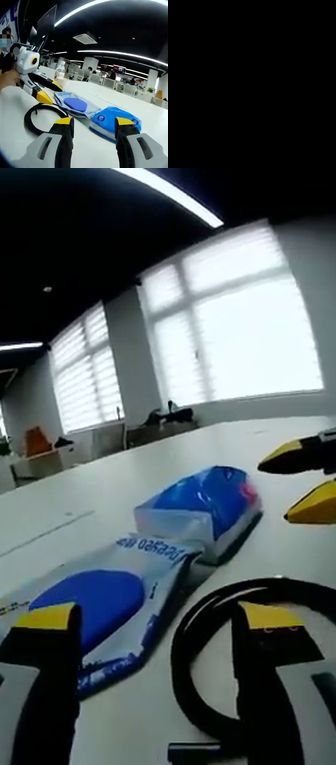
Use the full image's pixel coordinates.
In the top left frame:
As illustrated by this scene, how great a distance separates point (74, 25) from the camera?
2.40 m

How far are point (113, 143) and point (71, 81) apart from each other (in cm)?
82.4

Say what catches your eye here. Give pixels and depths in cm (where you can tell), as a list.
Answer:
- black cable [32,115]
- flat packet [75,105]: 28.0 cm
- blue pouch [112,118]: 15.8 cm
- bottle [59,71]: 41.0 cm

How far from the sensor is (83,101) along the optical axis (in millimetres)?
319

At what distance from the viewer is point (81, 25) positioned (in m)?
2.32

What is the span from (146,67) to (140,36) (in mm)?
2592

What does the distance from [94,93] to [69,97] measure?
11.53 inches

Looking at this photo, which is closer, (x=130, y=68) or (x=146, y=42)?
(x=146, y=42)

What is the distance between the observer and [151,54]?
89.45 inches

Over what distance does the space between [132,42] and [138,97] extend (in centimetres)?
236.6

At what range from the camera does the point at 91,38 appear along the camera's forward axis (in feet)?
9.86

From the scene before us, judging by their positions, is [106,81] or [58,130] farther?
[106,81]

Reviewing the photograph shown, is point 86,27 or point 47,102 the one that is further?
point 86,27

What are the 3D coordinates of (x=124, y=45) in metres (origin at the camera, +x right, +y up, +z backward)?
(1.871, 1.861, -2.818)

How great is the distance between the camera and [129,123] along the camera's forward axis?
2.80 inches

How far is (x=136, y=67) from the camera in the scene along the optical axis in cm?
378.3

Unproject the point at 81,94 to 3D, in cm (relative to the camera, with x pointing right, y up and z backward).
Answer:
(-1.7, -6.9, -48.1)

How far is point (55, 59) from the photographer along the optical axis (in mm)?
4976
